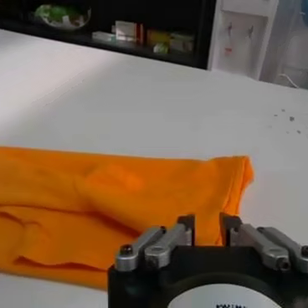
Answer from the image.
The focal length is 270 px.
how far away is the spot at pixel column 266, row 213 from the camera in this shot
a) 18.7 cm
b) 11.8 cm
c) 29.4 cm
c
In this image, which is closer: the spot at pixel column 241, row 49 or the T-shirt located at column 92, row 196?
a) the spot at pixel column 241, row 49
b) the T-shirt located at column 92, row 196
b
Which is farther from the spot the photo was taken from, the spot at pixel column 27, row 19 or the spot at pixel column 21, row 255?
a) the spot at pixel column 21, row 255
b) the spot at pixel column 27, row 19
b
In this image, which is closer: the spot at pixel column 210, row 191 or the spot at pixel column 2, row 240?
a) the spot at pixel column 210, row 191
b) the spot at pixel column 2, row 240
b
